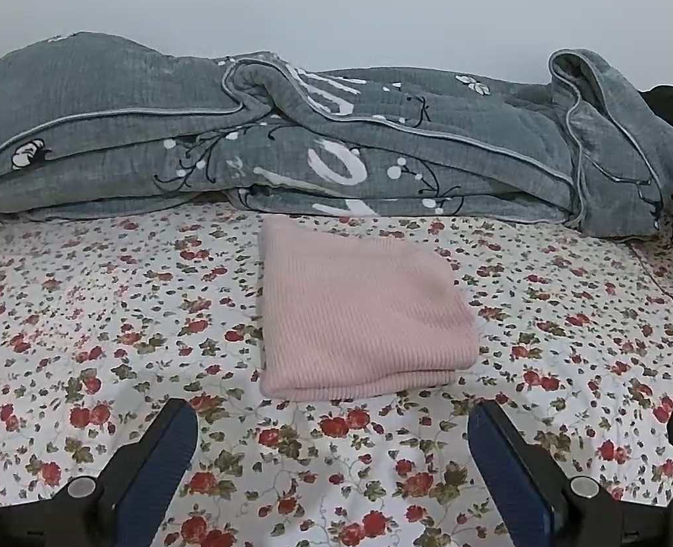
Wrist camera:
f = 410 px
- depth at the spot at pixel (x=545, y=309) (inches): 18.2
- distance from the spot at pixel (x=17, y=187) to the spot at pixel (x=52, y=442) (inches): 19.2
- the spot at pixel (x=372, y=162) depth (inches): 24.7
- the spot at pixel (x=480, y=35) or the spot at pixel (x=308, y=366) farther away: spot at pixel (x=480, y=35)
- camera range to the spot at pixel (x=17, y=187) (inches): 20.4
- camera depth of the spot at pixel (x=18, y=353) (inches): 13.4
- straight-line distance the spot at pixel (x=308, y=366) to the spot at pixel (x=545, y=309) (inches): 12.6
